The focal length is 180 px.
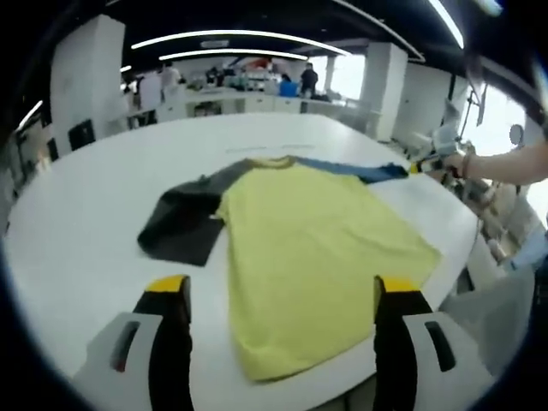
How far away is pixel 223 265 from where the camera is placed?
217 millimetres

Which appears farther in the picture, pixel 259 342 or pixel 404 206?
pixel 404 206

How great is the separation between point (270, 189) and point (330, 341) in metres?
0.28

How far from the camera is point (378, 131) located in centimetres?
350.2

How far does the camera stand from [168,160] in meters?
0.43

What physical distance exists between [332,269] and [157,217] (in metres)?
0.27

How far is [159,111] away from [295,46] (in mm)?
5104

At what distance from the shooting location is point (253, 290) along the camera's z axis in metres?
0.19

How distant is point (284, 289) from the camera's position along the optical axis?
198 millimetres

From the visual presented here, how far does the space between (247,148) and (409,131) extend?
4702 millimetres

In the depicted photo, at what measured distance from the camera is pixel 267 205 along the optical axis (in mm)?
315

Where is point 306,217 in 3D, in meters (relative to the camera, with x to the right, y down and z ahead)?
(0.042, 0.023, 0.302)

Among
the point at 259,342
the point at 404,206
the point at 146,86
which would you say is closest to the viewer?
the point at 259,342

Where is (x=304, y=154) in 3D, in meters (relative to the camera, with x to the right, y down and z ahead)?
(0.070, -0.145, 0.531)

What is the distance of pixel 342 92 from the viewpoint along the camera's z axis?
175.50 inches

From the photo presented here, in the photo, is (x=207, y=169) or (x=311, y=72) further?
(x=311, y=72)

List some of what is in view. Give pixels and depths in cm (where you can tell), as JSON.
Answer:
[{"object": "white worktop", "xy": [77, 248]}, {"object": "yellow shirt", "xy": [321, 257], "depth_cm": 24.0}]

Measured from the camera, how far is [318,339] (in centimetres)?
15.0
